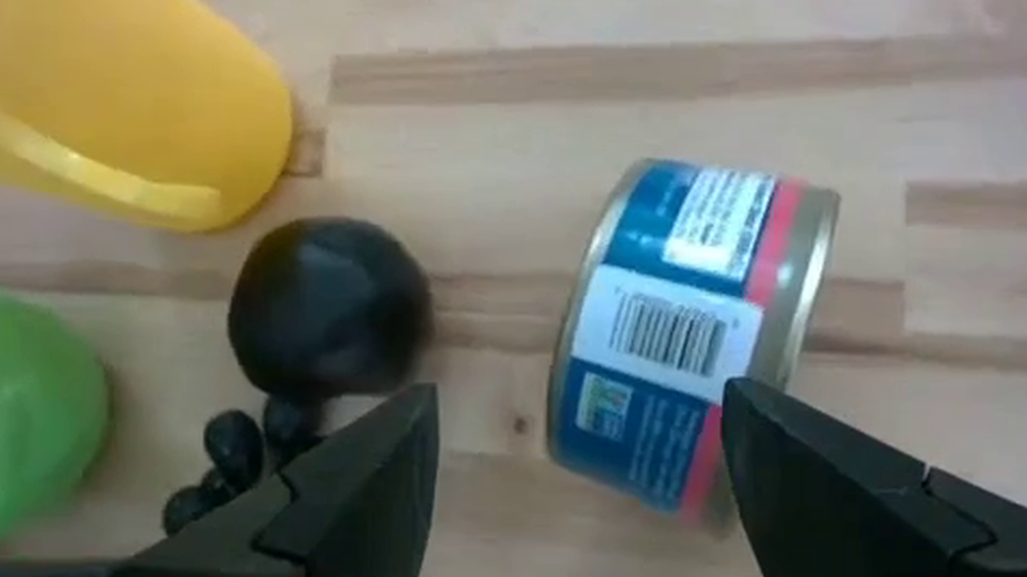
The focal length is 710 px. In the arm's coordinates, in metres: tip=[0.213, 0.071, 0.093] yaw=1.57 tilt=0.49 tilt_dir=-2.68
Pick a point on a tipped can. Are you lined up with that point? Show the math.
Tipped can: pixel (690, 338)
Spot straight below the gripper: (617, 404)
Offset right in the picture ≈ 0.014 m
Offset up in the picture ≈ 0.013 m
Picture right, in the arm's axes = (cos(yaw), sin(yaw)) = (cos(1.57), sin(1.57)) = (0.001, 1.000)
Picture up, in the arm's axes = (-sin(yaw), cos(yaw)) = (-1.000, 0.001)
Move = offset right × picture right + offset up × picture up = 0.014 × (0.001, 1.000) + 0.013 × (-1.000, 0.001) = (-0.013, 0.014) m
Target = tip + move = (0.213, 0.071) + (-0.013, 0.014) = (0.200, 0.085) m
Distance to move = √((-0.013)² + 0.014²) = 0.019 m
Lined up (within 0.02 m)? 0.019 < 0.02, so yes
